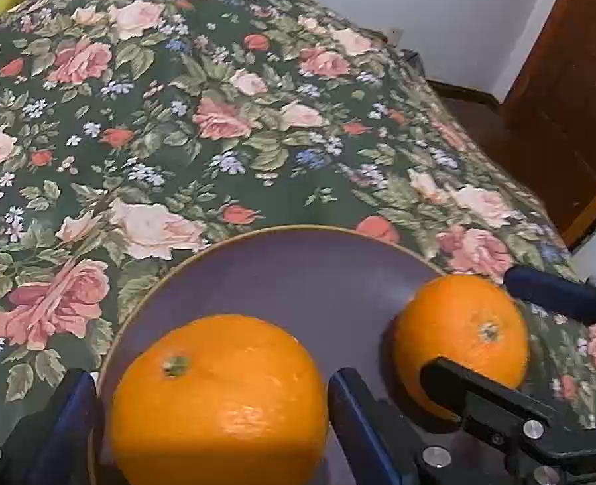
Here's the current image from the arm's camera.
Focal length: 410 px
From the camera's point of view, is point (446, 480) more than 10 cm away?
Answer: no
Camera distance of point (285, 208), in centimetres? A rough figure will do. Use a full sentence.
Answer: Looking through the camera, point (285, 208) is about 26 cm away.
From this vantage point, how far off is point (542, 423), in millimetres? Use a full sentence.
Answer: Point (542, 423) lies at roughly 102 mm from the camera.
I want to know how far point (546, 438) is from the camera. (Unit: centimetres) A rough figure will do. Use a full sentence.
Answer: The z-distance from the camera to point (546, 438) is 10 cm.
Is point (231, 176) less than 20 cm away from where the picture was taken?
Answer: no
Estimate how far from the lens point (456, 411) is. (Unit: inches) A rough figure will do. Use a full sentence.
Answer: Measured from the camera, point (456, 411) is 5 in away.
